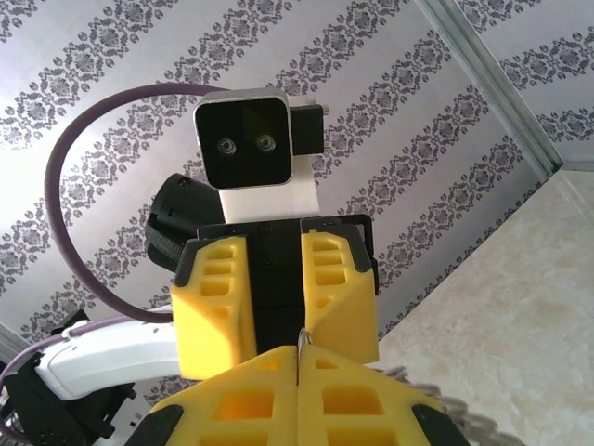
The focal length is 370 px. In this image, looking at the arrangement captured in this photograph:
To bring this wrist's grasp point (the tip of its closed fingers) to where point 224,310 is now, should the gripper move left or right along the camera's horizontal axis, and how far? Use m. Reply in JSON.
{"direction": "left", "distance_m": 0.025}

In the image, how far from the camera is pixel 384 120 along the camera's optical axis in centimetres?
72.5

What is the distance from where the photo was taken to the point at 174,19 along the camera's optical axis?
2.075 feet

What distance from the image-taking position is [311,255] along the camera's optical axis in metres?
0.14

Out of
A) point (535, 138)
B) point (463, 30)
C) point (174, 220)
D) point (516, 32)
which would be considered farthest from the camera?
point (535, 138)

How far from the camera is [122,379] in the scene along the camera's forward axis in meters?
0.34

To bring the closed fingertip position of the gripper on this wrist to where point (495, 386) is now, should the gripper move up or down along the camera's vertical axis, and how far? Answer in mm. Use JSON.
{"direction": "down", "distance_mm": 179}

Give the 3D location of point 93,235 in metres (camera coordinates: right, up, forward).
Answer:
(-0.385, -0.016, 0.685)

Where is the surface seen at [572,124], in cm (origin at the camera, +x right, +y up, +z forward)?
(50.9, 18.9, 66.8)

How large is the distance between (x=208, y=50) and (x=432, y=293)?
0.62 m

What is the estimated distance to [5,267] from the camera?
0.67 metres

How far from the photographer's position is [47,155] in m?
0.65

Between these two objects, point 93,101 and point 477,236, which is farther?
point 477,236

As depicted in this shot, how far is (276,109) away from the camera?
0.543ft

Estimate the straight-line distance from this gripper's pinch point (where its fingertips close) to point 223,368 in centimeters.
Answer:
3.3

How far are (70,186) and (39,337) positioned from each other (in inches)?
12.17

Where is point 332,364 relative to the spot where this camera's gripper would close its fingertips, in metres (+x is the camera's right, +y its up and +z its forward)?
(0.007, 0.005, -0.013)

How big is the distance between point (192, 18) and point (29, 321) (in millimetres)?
647

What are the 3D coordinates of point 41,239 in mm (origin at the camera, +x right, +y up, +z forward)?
(-477, -23, 673)

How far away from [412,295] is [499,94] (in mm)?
451

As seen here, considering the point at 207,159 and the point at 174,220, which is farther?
the point at 174,220

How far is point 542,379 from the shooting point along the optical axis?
449mm

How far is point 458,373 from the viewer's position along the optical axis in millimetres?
543

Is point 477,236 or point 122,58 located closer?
point 122,58

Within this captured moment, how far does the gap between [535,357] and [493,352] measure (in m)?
0.06

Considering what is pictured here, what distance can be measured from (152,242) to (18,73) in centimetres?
57.7

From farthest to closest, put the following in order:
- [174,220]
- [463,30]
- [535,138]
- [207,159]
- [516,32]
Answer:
[535,138] > [463,30] > [516,32] > [174,220] > [207,159]
